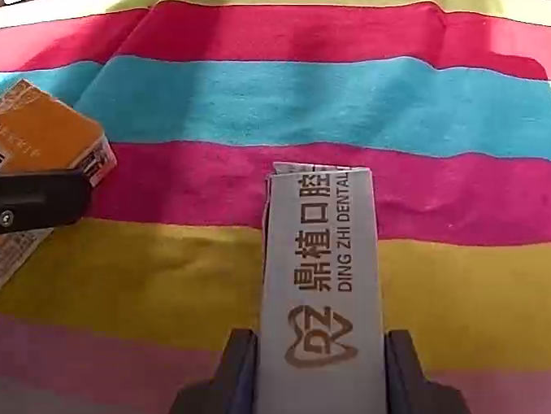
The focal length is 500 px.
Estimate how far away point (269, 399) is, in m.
0.106
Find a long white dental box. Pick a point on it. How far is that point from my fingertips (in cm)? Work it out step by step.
Where the fingertips would meet: pixel (325, 357), depth ≈ 12.9 cm
Long white dental box: pixel (320, 298), depth ≈ 12.2 cm
Ahead = object depth − fingertip depth = 12.2 − 12.9 = -0.7 cm
Right of the fingertips ≈ -0.1 cm
Down from the fingertips ≈ -1.7 cm
Total distance = √(ahead² + right² + down²) = √((-0.7)² + (-0.1)² + (-1.7)²) = 1.8 cm
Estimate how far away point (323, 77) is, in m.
0.221
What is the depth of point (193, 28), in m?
0.260
